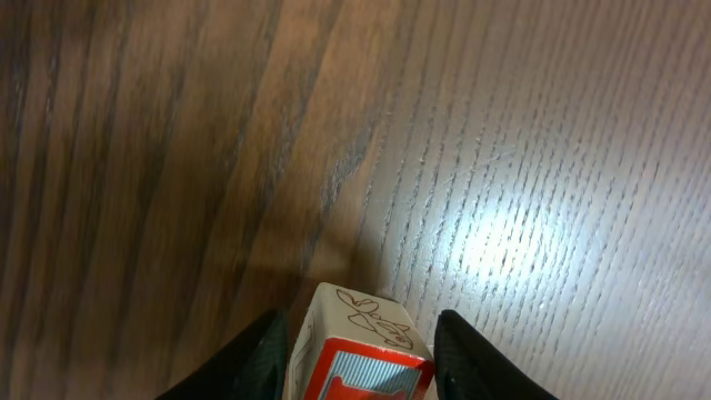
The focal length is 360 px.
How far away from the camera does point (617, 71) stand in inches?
4.47

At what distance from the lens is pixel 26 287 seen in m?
0.099

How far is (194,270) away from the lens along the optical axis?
4.13 inches

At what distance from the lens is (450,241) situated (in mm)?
116

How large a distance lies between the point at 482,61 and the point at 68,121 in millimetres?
115

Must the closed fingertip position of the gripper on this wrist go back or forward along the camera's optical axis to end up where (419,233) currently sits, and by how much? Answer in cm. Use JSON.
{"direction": "forward", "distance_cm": 1.9}

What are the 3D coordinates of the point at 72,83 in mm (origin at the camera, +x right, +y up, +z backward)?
(-73, 30, -91)

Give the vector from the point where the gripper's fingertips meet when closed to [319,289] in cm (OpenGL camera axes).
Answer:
(-1.1, 0.7, -1.3)

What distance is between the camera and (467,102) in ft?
0.354

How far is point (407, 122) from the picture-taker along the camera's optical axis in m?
0.106

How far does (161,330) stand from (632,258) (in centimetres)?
16.0

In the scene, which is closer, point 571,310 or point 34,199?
point 34,199

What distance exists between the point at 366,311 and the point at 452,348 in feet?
0.093

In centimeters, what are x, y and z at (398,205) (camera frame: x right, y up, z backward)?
(1.2, -0.1, -11.1)

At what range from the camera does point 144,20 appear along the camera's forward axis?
9.1cm

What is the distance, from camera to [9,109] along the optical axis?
0.295 ft

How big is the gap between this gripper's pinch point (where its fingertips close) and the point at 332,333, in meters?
0.014

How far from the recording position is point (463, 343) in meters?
0.074

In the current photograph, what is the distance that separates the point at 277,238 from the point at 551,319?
10.0cm

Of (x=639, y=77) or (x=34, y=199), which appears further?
(x=639, y=77)

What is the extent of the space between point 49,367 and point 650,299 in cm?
20.1

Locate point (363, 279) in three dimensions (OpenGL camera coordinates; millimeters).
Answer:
(2, -25, -114)

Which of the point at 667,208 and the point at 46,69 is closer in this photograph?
the point at 46,69

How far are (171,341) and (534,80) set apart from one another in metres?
0.136

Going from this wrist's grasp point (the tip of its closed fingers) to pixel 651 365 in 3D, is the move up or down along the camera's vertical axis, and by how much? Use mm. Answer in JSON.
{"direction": "down", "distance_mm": 31}
